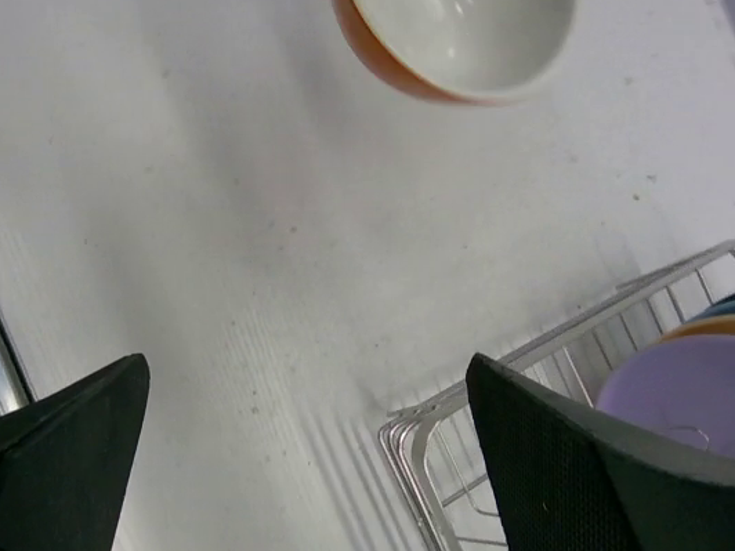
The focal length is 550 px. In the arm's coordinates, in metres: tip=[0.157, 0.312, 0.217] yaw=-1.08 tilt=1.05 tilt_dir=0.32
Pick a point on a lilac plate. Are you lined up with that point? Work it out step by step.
Lilac plate: at (684, 395)
Going straight down, the gripper lands at: (214, 360)
Offset right in the picture: about 0.286 m
Offset up in the picture: about -0.023 m
Picture right, in the arm's axes = (cos(yaw), sin(yaw)) = (cos(-1.08), sin(-1.08)) = (0.471, -0.882)
Picture up, in the arm's axes = (-sin(yaw), cos(yaw)) = (0.882, 0.471)
Move = offset right * picture right + offset up * picture up = 0.286 * (0.471, -0.882) + (-0.023) * (0.882, 0.471) = (0.114, -0.263) m
New position = tip + move = (0.157, 0.312) + (0.114, -0.263) = (0.271, 0.049) m
Length of the move = sqrt(0.114^2 + (-0.263)^2) = 0.287 m
Lined up (within 0.02 m)? 0.287 >= 0.02, so no
